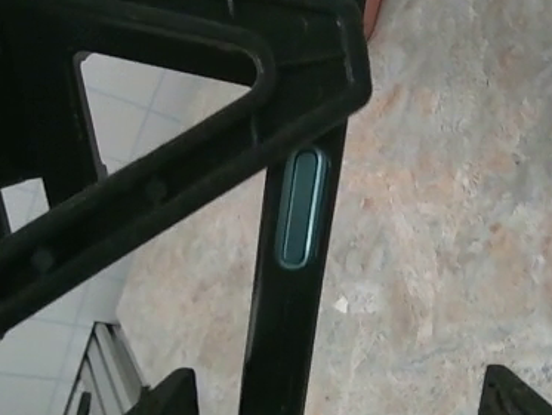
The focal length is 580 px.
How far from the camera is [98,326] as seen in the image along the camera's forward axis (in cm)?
74.2

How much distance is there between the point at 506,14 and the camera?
0.836 ft

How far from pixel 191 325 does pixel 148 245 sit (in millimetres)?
190

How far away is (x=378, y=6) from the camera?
356mm

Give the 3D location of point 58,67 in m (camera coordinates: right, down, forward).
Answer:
(-0.055, -0.035, 0.150)

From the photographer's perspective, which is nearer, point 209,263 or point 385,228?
point 385,228

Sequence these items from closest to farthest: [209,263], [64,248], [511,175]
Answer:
[64,248] → [511,175] → [209,263]

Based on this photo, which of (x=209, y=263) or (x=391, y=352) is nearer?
(x=391, y=352)

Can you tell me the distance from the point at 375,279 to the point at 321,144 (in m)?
0.216

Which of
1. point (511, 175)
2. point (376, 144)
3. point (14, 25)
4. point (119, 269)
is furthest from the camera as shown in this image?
point (119, 269)

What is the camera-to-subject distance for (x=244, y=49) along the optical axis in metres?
0.074

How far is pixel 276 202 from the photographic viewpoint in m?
0.086

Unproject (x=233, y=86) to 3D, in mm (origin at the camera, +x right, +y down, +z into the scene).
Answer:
(-40, -116, 561)

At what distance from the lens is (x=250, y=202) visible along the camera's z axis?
44.6 cm

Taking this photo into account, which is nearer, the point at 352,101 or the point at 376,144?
the point at 352,101

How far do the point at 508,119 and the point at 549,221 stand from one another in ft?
0.173

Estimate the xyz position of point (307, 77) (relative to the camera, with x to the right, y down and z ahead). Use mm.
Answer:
(4, -17, 77)

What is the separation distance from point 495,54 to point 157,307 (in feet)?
1.350

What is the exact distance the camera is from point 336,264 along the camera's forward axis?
12.68 inches

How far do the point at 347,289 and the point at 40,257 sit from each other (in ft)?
0.831

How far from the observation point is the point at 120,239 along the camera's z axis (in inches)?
2.66

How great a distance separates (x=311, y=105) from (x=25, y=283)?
4.0 centimetres

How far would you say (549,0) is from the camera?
9.21 inches
